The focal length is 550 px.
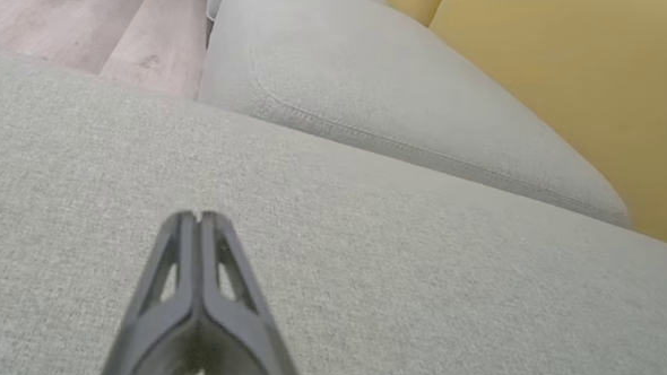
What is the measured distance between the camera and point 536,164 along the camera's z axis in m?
0.774

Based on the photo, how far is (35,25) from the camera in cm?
143.1

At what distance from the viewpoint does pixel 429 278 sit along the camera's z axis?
1.054 ft

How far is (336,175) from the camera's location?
39.9cm

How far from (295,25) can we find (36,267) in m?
0.760

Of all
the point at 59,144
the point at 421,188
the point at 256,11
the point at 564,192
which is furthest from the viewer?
the point at 256,11

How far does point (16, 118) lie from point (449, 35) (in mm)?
1438

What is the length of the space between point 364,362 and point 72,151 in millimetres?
186

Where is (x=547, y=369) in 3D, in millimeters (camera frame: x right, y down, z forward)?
(100, 88, 295)

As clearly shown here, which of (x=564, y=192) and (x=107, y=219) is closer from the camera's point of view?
(x=107, y=219)

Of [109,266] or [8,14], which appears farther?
[8,14]

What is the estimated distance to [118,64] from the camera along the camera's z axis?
1.422 m

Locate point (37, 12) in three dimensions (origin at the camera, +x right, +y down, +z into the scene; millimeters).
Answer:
(-882, -537, 1517)

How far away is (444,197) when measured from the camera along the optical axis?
44.8 centimetres

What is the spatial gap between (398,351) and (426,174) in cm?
25.0

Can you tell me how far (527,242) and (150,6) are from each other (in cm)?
198.3

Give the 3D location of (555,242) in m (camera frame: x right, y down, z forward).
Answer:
(0.157, 0.040, 0.449)

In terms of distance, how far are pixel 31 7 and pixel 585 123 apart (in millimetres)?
1495

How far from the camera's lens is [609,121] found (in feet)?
3.274

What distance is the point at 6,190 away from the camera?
0.766 ft

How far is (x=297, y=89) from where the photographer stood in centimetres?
67.7

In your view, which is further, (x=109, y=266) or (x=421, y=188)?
(x=421, y=188)

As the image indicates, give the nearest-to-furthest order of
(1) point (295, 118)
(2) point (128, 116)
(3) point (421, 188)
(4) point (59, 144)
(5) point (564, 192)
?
1. (4) point (59, 144)
2. (2) point (128, 116)
3. (3) point (421, 188)
4. (1) point (295, 118)
5. (5) point (564, 192)
